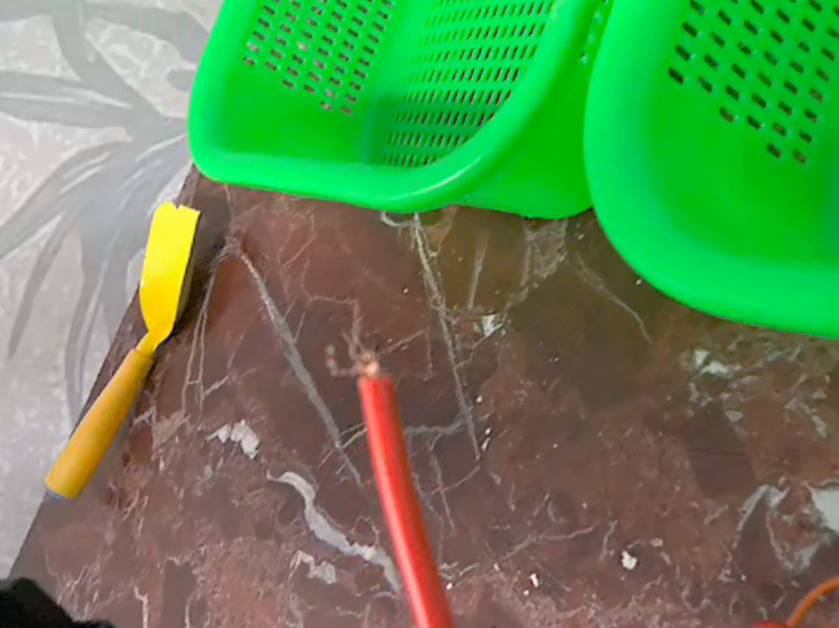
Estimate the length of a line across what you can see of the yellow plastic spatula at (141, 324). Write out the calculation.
Real size ≈ 19.5 cm
Opposite edges: (72, 496), (188, 209)
Apparent size = sqrt((188 - 72)^2 + (496 - 209)^2) = 310 px
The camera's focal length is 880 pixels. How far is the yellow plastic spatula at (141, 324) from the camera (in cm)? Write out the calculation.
Depth = focal length * real size / apparent size = 880 * 19.5 / 310 = 55.4 cm
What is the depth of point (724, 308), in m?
0.210
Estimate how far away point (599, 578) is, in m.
0.317
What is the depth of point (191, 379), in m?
0.567
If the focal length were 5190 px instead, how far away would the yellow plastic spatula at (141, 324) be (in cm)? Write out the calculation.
Depth = focal length * real size / apparent size = 5190 * 19.5 / 310 = 326.5 cm
